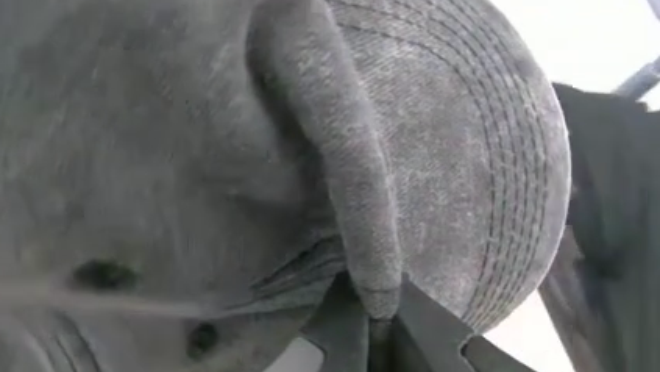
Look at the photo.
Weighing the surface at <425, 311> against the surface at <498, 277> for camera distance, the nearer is the surface at <425, 311>.
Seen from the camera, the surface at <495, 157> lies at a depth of 11.6 centimeters.
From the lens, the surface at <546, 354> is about 35.5 centimeters away.
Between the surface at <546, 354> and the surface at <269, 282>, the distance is 31.5 centimeters.
